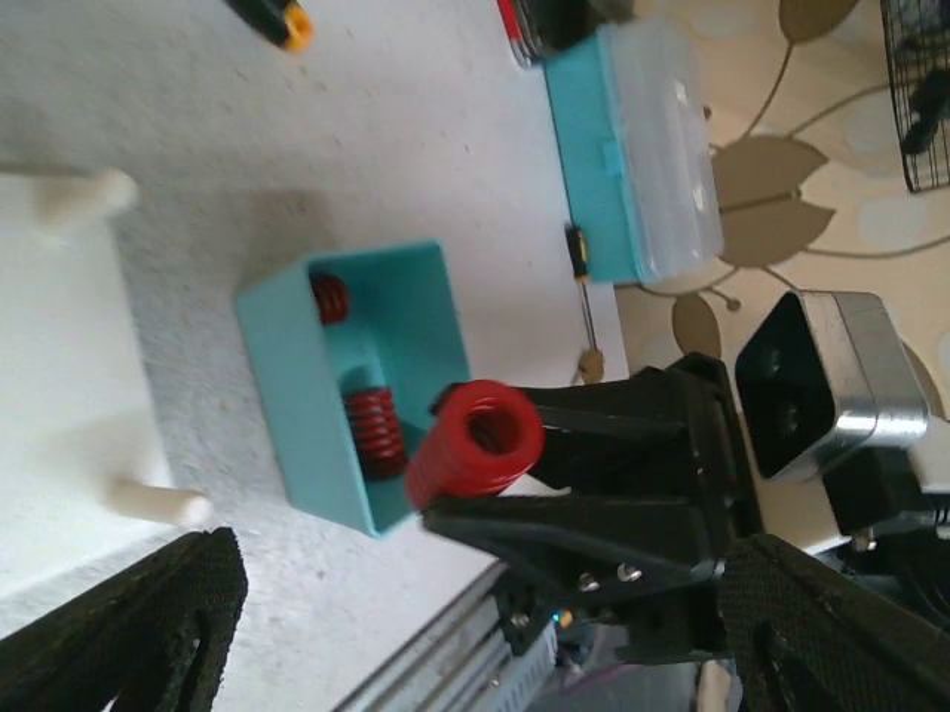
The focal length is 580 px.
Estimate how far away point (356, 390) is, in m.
0.376
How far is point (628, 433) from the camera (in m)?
0.177
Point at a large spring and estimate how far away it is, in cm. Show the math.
Location: (371, 408)
Edges: (365, 390), (389, 477)
Span in pixels = √((389 - 365)² + (477 - 390)²) = 90 px
Physical span ≈ 5.6 cm
Depth = focal length · physical span / span in pixels = 580 · 5.6 / 90 = 36.1 cm
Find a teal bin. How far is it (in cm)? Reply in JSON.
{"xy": [401, 341], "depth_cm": 37.9}
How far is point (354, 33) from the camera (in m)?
0.404
